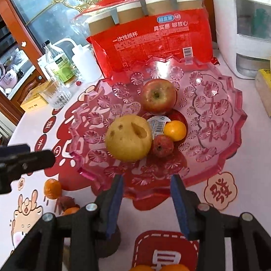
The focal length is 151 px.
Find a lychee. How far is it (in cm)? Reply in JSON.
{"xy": [162, 145], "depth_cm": 21.3}
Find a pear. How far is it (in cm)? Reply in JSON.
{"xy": [128, 138], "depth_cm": 19.2}
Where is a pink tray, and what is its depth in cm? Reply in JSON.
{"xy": [227, 142], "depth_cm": 15.5}
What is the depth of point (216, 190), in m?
0.19
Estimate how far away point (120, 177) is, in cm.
11.2
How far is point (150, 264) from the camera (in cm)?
15.3
